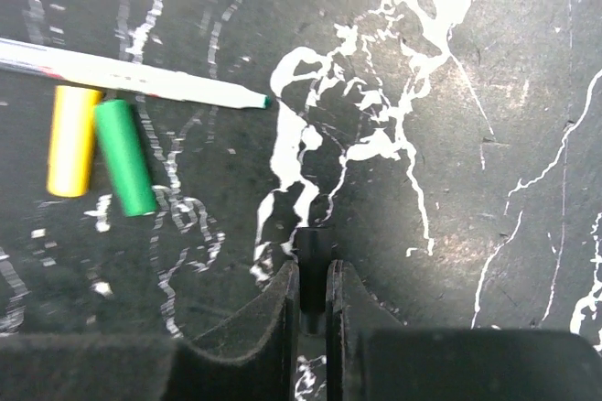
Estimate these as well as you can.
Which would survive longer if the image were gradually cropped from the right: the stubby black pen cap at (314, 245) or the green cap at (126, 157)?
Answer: The green cap.
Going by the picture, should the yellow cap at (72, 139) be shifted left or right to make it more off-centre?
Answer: Left.
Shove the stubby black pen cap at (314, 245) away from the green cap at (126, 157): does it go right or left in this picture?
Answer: Right.
